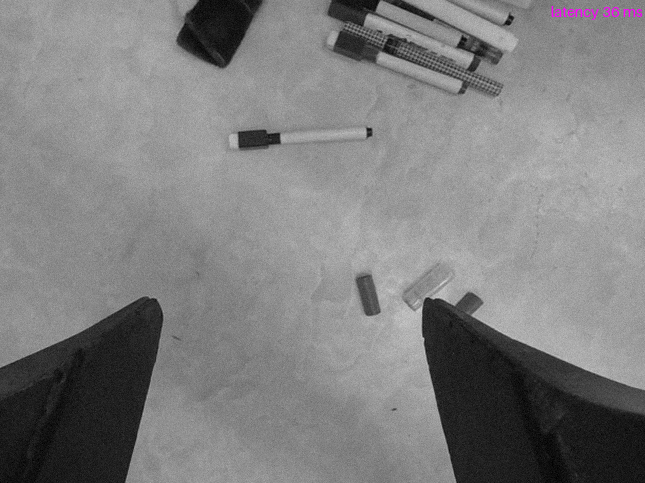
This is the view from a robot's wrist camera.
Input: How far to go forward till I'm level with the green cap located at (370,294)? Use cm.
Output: 12.0 centimetres
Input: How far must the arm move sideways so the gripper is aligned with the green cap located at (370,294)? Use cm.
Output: 6.2 centimetres to the right
